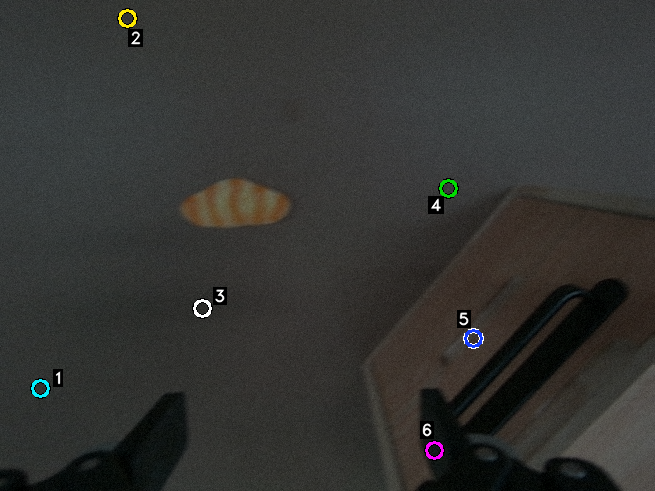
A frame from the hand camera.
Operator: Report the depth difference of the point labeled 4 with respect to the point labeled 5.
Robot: roughly 12.3 cm
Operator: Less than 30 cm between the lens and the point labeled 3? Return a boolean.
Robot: false
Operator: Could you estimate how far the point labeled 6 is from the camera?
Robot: roughly 12.7 cm
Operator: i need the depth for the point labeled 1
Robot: roughly 59.2 cm
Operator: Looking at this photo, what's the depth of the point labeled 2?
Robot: roughly 47.9 cm
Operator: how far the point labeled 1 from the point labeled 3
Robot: roughly 28.1 cm
